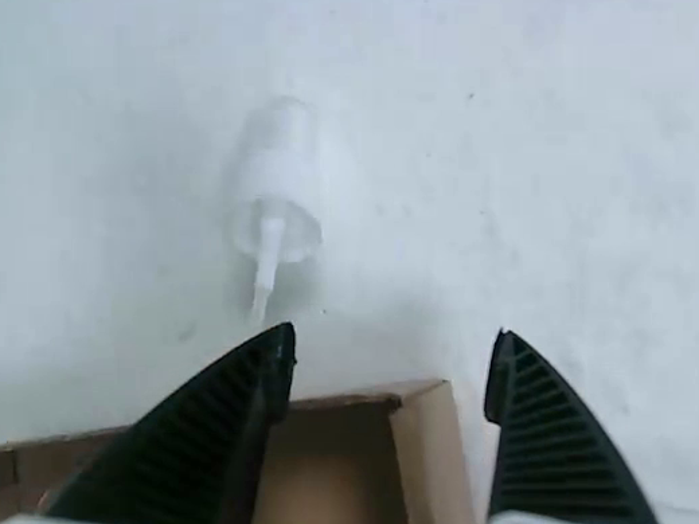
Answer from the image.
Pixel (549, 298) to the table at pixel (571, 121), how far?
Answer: I'd say 4.5 centimeters.
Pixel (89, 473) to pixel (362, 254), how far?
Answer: I'd say 10.2 centimeters.
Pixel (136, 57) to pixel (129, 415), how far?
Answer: I'd say 12.3 centimeters.
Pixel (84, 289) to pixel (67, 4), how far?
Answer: I'd say 10.7 centimeters.
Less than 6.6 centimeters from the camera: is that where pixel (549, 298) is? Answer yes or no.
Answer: no
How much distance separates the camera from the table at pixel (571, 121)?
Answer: I'd say 15.9 centimeters.
